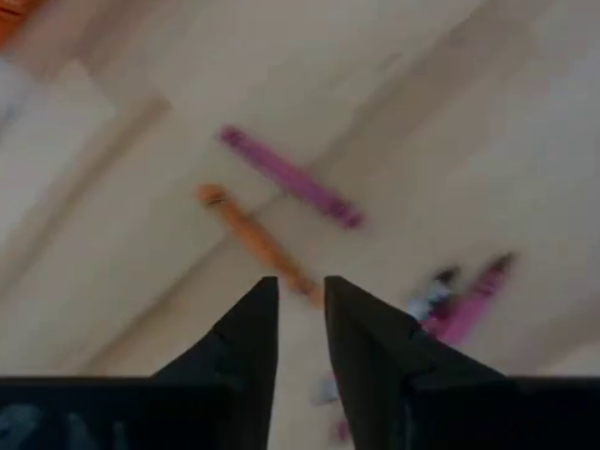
[request] How far is the orange crayon at <250, 240> displaced sideways from the gripper fingers in meters? Round it. Return JSON. Count right as positive.
[reply] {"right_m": -0.02}
[request] How far am I from the magenta crayon at <294, 179>, measured at the fingertips in meters? Round it. Return JSON.
[reply] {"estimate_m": 0.09}
[request] Teleop check — nudging the hand 0.21 m forward, would it still be short of the orange crayon at <250, 240>? Return JSON.
[reply] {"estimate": false}
